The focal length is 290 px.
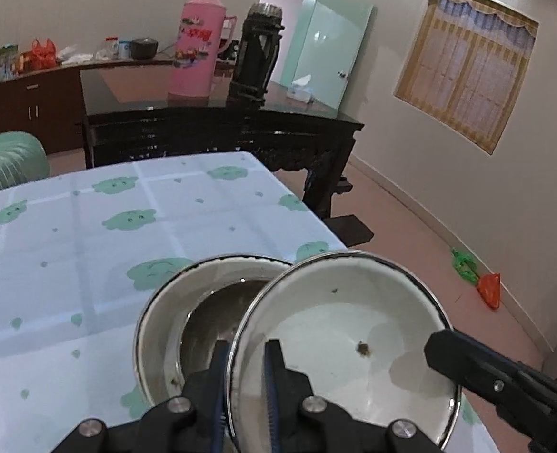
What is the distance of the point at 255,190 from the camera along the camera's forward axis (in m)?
0.435

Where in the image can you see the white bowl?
(344, 354)

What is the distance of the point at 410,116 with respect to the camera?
98.77 inches

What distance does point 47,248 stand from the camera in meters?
0.243

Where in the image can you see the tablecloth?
(18, 259)

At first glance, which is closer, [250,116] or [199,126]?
[199,126]

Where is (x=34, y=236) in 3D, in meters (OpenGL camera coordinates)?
(-0.277, 0.002, -0.250)

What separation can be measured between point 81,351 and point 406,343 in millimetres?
232

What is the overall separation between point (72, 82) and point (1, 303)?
92.86 inches

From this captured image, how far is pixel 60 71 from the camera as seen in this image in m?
1.553

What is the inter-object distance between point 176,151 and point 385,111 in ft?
8.582

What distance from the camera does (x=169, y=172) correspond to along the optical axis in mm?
422

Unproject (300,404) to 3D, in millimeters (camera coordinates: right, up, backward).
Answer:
(7, -49, -71)

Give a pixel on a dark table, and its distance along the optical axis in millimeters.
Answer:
[219, 125], 746 millimeters

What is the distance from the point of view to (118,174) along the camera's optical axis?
0.389 metres

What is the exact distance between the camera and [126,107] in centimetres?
58.9

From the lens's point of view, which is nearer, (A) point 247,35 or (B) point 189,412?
(B) point 189,412

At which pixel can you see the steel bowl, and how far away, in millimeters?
[204, 316], 182 millimeters

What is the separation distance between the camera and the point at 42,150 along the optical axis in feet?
2.702

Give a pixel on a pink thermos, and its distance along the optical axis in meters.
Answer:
(197, 45), 0.672 meters

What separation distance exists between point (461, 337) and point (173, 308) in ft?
0.543

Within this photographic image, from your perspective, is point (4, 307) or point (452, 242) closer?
point (4, 307)
